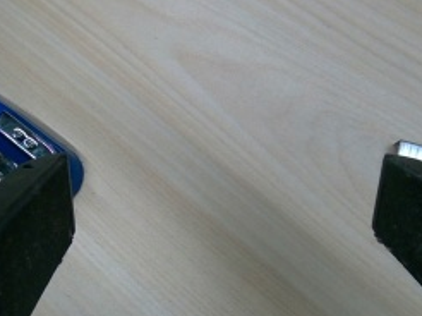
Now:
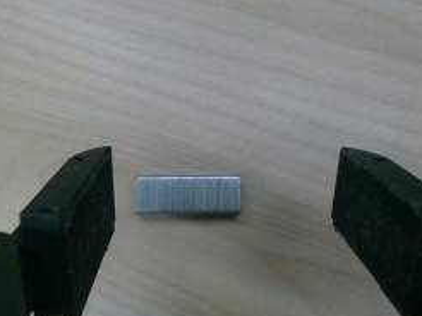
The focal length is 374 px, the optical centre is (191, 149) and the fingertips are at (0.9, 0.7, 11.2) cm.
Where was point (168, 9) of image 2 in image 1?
out of view
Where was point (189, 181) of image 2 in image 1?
out of view
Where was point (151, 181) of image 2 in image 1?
[413, 147]
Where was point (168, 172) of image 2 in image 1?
out of view
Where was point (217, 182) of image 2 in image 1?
out of view
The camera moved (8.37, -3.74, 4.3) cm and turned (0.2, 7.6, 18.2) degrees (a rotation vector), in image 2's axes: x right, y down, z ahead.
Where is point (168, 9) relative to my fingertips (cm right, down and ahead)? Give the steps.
Match in image 1: out of view, so can't triangulate
Estimated depth ~ 14.9 cm
Right of the camera = (x - centre x) * depth / focal length = (168 - 191) * 14.9 / 374 = -0.9 cm
Down from the camera = (y - centre y) * depth / focal length = (9 - 149) * 14.9 / 374 = -5.6 cm
Offset = (right, down, depth) - fingertips = (-0.9, -5.6, 14.9) - (0.9, 0.7, 11.2) = (-1.8, -6.3, 3.7) cm
Between the fingers? no
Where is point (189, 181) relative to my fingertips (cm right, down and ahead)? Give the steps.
Match in image 1: out of view, so can't triangulate
Estimated depth ~ 12.7 cm
Right of the camera = (x - centre x) * depth / focal length = (189 - 191) * 12.7 / 374 = -0.1 cm
Down from the camera = (y - centre y) * depth / focal length = (181 - 149) * 12.7 / 374 = 1.1 cm
Offset = (right, down, depth) - fingertips = (-0.1, 1.1, 12.7) - (0.9, 0.7, 11.2) = (-1.0, 0.4, 1.5) cm
Between the fingers? maybe
